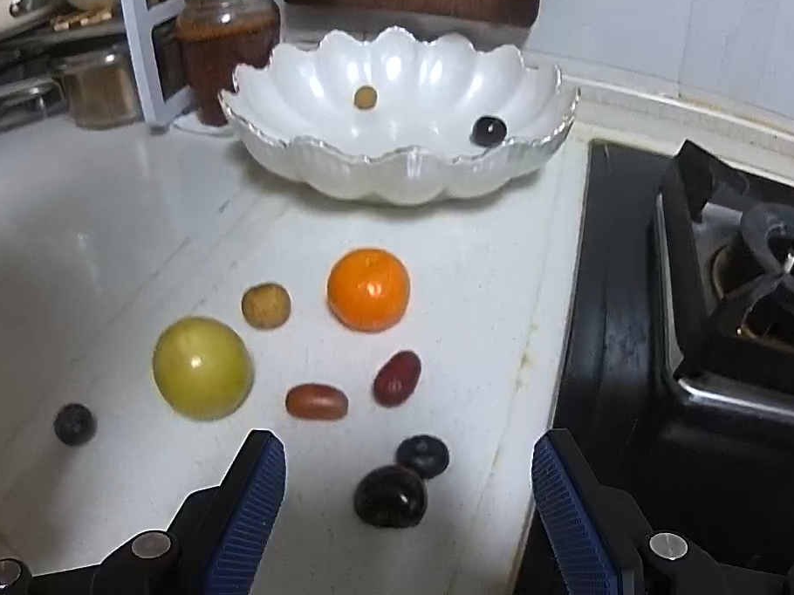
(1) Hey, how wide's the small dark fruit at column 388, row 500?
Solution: 2.9 centimeters
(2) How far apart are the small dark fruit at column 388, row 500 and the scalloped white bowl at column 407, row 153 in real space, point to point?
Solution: 19.0 centimeters
